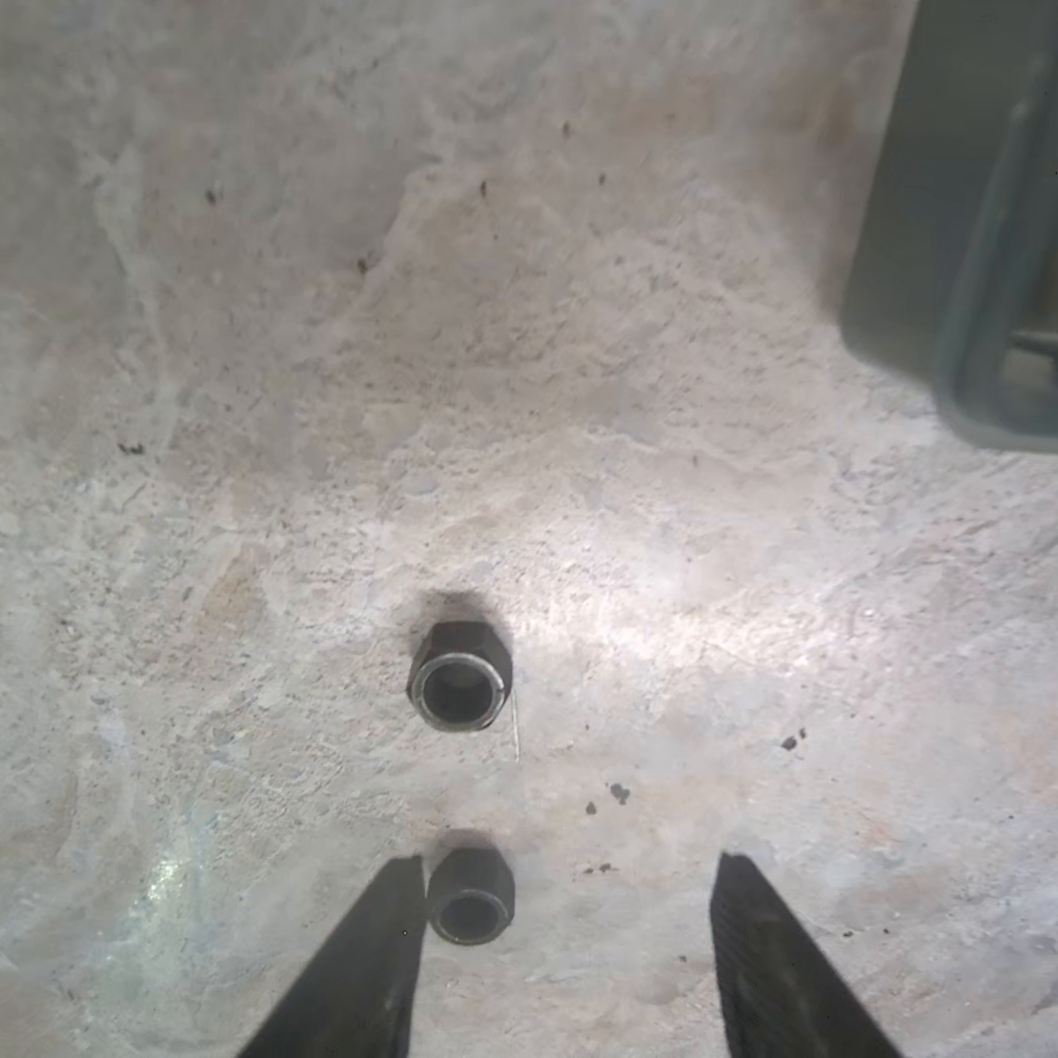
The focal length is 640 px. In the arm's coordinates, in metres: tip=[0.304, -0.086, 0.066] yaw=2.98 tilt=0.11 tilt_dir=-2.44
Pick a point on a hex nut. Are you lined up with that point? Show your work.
Hex nut: pixel (457, 674)
Spot straight below the gripper: (543, 651)
Error right in the image ≈ -0.020 m
Error up in the image ≈ 0.002 m
Image right, in the arm's axes = (cos(yaw), sin(yaw)) = (cos(2.98), sin(2.98)) = (-0.987, 0.161)
Image up, in the arm's axes = (-sin(yaw), cos(yaw)) = (-0.161, -0.987)
Move = error right · image right + error up · image up = -0.020 · (-0.987, 0.161) + 0.002 · (-0.161, -0.987) = (0.019, -0.005) m
Target = tip + move = (0.304, -0.086) + (0.019, -0.005) = (0.323, -0.091) m
Length of the move = √(0.019² + (-0.005)²) = 0.01965 m
Lined up (within 0.02 m)? 0.01965 < 0.02, so yes
